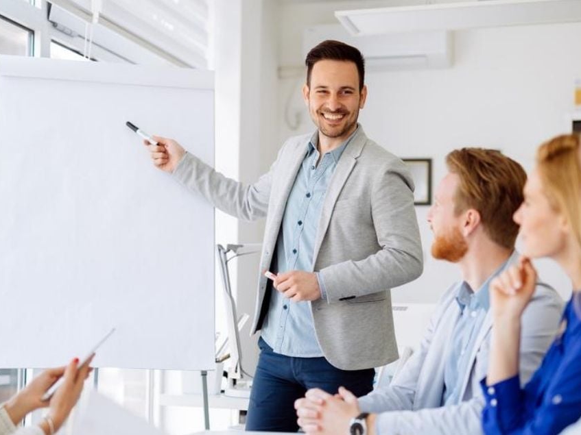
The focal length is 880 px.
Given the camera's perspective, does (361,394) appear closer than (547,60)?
Yes

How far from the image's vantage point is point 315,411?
1792mm

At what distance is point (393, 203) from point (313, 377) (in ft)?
1.70

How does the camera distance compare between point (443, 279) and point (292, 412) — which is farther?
point (443, 279)

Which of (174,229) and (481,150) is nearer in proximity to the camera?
(481,150)

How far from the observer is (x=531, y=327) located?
1626 millimetres

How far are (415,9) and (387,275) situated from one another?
163 cm

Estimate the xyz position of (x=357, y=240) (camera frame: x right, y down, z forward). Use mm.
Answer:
(183, 64, 2427)

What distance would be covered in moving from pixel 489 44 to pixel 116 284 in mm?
3314

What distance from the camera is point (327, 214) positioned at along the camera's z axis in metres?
2.41

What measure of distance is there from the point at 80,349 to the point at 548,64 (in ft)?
11.6

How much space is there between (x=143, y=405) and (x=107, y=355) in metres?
2.04

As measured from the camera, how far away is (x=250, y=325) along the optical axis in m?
4.89

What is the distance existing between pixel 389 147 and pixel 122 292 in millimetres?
3003

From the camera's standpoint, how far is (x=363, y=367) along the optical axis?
237 centimetres

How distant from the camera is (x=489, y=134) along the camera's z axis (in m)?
5.15

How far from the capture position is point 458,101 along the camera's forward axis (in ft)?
17.1

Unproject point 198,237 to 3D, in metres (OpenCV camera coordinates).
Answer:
(-0.27, 0.06, 2.63)

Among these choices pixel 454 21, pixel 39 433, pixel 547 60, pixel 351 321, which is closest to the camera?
pixel 39 433

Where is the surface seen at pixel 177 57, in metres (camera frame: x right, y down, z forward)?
(-0.55, -0.78, 4.34)

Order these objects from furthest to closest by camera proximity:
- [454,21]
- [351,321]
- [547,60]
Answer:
[547,60] > [454,21] > [351,321]

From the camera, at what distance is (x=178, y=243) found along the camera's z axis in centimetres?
262

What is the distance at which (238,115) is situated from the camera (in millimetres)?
4736
